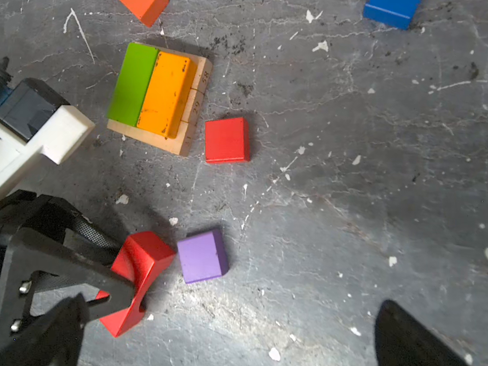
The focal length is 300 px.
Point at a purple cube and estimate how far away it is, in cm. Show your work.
Location: (202, 256)
Opposite edges: (179, 260), (226, 250)
Size in pixels = √((226 - 179)² + (260 - 250)²) = 48 px
True size ≈ 3.4 cm
Depth = focal length × true size / size in pixels = 300 × 3.4 / 48 = 21.2 cm
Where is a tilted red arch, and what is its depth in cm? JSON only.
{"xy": [144, 263], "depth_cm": 21.0}
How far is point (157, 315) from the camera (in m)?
0.234
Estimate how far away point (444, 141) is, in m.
0.186
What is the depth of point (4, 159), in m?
0.176
